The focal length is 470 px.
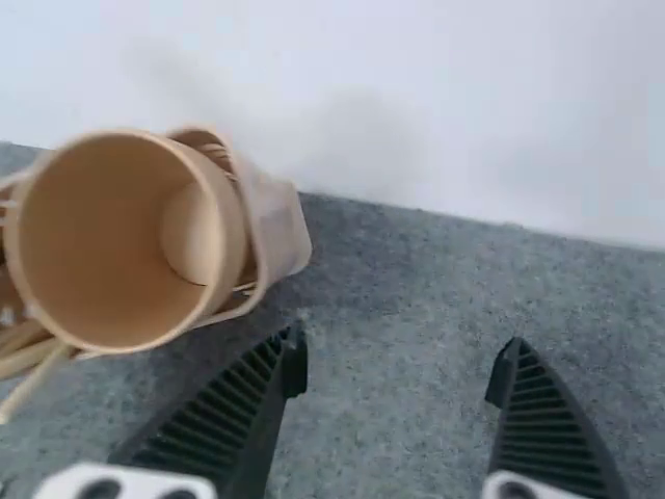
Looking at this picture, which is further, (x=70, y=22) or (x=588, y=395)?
(x=70, y=22)

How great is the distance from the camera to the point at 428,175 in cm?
33.4

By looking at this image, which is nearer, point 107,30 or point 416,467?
point 416,467

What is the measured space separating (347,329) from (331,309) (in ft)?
0.058

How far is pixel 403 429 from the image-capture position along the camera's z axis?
0.914 ft

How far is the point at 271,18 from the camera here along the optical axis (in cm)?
29.4

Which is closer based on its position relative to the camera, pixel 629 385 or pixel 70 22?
pixel 629 385

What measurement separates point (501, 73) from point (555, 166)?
0.241 ft

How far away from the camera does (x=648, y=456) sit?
255mm

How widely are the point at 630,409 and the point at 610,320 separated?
5.3 centimetres

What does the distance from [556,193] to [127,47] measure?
31.4 centimetres

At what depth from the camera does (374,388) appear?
29.3 centimetres

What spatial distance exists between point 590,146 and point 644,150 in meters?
0.030

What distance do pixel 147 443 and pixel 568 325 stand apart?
279 mm

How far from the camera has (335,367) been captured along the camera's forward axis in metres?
0.303

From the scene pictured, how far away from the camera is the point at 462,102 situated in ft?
0.990

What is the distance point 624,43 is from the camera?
25.5 cm

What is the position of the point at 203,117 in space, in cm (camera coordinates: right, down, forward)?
(-9.2, -9.4, 35.1)

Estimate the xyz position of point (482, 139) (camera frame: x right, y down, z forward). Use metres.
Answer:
(0.103, -0.069, 0.313)

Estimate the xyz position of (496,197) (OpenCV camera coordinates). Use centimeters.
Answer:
(11.8, -3.3, 33.1)

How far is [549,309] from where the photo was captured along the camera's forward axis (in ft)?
0.989
